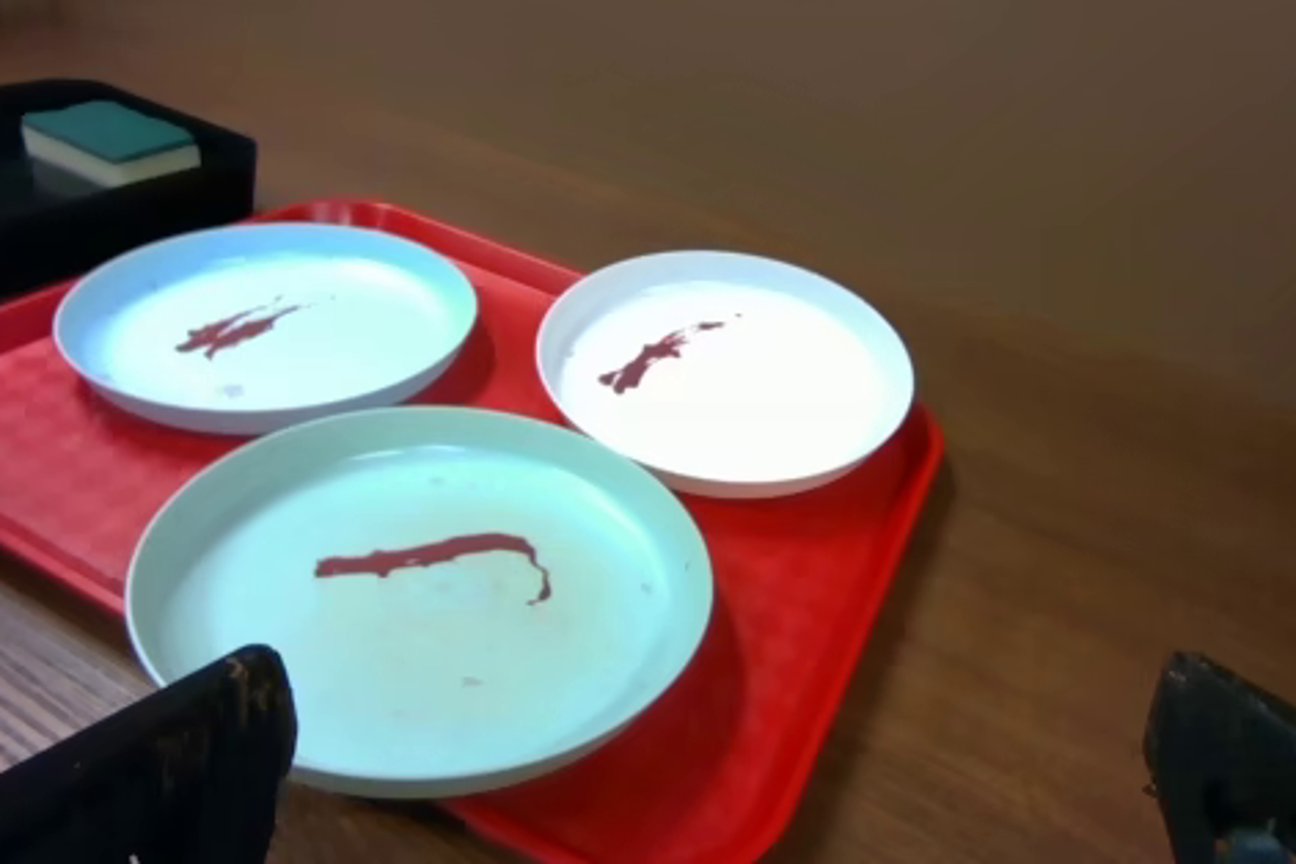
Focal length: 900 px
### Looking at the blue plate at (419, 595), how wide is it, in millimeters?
Roughly 180 mm.

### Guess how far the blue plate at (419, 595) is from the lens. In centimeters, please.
The depth is 30.7 cm.

